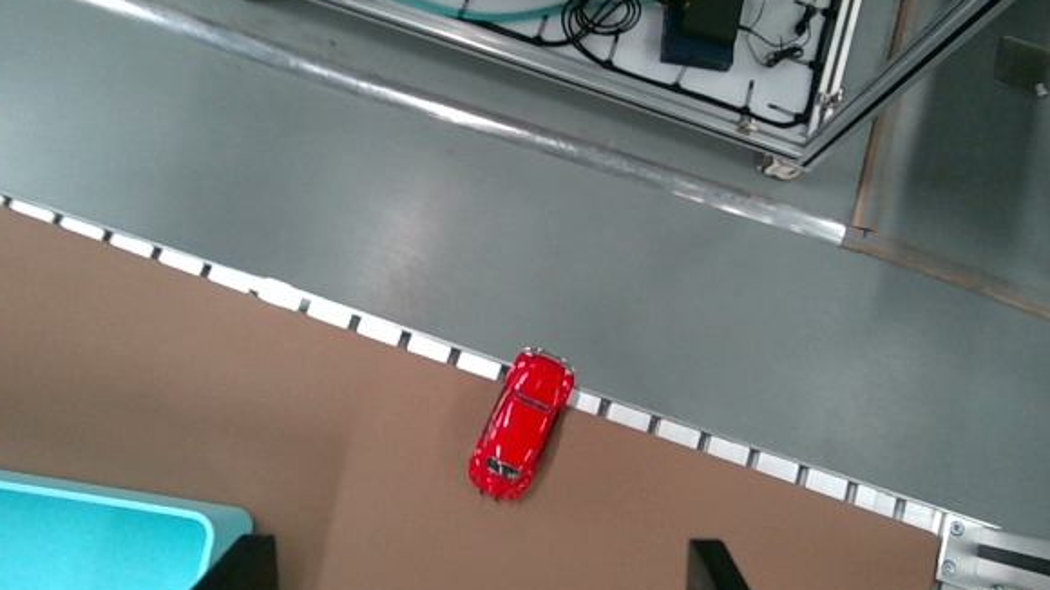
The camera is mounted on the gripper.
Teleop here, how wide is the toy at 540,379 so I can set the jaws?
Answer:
4.2 cm
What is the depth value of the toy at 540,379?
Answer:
50.3 cm
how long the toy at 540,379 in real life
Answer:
10.9 cm
